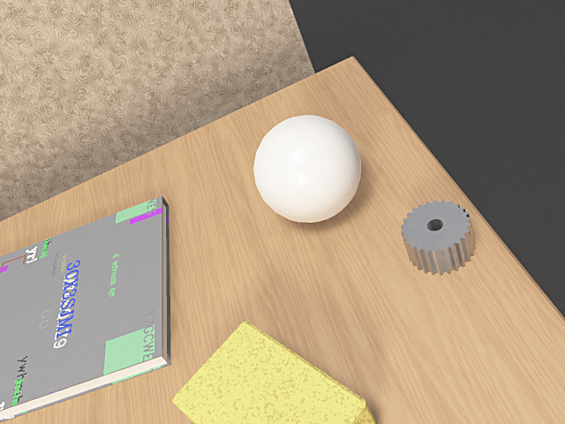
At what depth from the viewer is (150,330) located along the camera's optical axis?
0.38m

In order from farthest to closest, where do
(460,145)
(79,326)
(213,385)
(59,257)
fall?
1. (460,145)
2. (59,257)
3. (79,326)
4. (213,385)

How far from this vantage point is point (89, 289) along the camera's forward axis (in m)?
0.42

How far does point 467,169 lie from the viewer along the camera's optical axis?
137.8 centimetres

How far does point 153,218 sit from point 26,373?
0.427ft

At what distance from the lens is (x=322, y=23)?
2033 millimetres

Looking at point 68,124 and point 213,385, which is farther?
point 68,124

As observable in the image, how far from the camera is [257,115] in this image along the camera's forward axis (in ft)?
1.69

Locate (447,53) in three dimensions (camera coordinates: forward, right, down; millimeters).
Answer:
(1694, 441, -425)

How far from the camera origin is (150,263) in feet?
1.37

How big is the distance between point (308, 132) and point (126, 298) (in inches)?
6.17

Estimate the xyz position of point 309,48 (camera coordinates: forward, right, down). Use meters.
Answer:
(1.955, 0.083, -0.507)

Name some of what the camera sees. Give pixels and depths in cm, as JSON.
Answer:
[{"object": "gear", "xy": [439, 237], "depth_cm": 34.0}]

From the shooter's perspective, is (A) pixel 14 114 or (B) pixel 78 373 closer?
(B) pixel 78 373

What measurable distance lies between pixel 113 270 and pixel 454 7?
166.3 centimetres

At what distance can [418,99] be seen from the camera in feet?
5.26

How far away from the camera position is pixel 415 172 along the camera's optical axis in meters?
0.41

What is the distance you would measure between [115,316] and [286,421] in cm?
15.5
